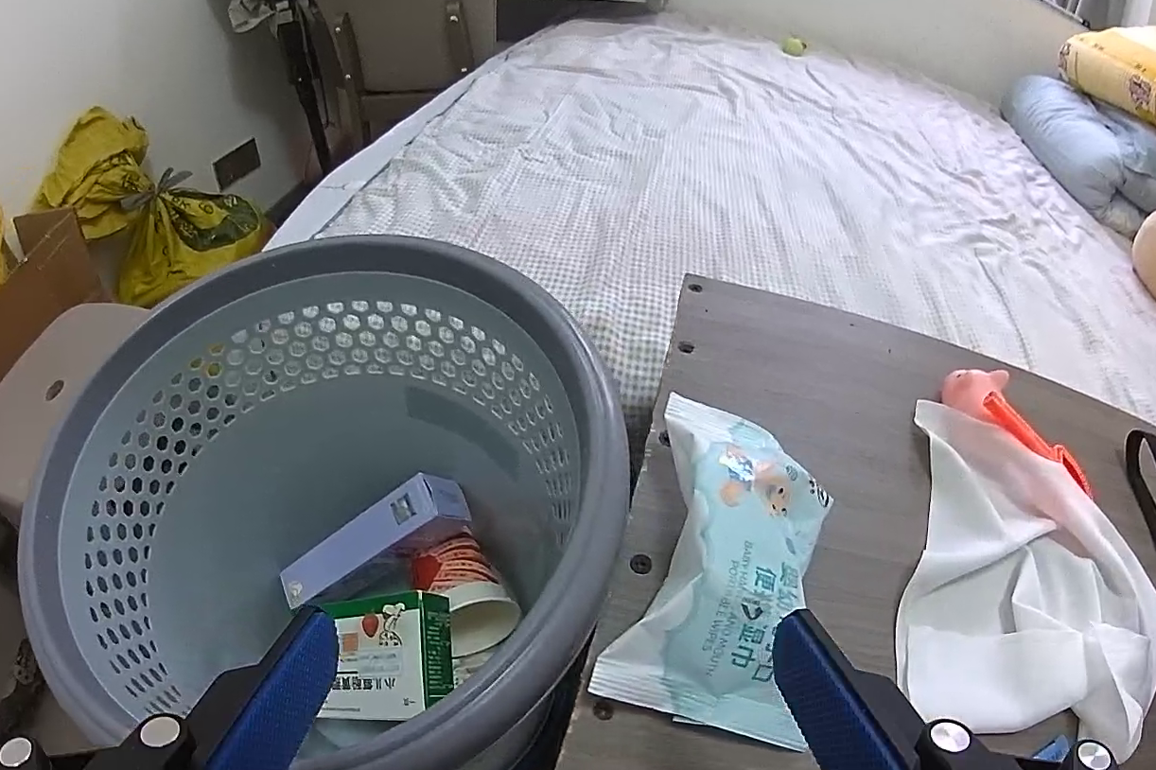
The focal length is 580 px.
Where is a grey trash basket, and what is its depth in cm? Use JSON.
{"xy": [84, 503], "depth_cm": 21.0}
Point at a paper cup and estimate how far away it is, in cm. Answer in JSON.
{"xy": [477, 588], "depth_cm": 37.5}
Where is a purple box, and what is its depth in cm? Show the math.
Location: (377, 536)
Edge pixels: (357, 516), (388, 570)
Apparent size = √((388 − 357)² + (570 − 516)²) = 62 px
Actual size ≈ 4.2 cm
Distance from the camera = focal length × actual size ÷ apparent size = 580 × 4.2 ÷ 62 = 39.3 cm
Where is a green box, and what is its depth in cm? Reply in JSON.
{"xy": [392, 655], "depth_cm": 32.6}
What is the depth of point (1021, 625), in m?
0.168
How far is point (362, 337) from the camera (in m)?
0.316
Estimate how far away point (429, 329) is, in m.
0.303
